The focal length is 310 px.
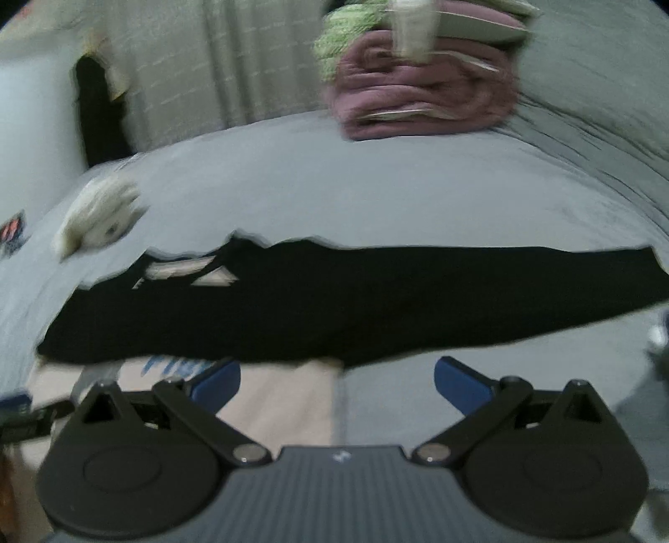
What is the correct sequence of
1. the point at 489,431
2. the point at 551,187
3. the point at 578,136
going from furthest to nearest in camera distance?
the point at 578,136
the point at 551,187
the point at 489,431

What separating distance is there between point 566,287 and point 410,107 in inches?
25.44

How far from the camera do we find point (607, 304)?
0.711 ft

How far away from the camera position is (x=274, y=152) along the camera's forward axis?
73.7 cm

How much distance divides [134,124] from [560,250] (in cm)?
281.6

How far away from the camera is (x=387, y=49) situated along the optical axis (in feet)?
2.049

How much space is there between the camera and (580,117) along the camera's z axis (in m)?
0.450

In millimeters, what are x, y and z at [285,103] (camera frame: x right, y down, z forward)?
(-416, -1375, 2001)

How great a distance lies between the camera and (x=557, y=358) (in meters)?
0.198

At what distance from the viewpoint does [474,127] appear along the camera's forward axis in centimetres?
71.6

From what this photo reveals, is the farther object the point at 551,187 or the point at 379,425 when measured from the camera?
the point at 551,187

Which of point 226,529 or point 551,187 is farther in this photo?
point 551,187

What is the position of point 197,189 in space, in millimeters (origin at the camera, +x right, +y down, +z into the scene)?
(-313, -214, 603)

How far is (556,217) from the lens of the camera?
34.3 centimetres

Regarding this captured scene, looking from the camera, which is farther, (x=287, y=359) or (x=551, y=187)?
(x=551, y=187)

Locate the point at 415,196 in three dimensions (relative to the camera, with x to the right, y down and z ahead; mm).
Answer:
(108, -134, 432)

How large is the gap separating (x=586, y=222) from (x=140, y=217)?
792mm

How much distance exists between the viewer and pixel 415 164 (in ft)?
1.775

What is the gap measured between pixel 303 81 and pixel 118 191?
1964 millimetres

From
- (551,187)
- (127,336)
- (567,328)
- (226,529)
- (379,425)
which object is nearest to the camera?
(226,529)

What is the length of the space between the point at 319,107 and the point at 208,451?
2.438 metres

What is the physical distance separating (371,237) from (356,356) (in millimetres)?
171

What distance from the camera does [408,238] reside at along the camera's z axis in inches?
13.76
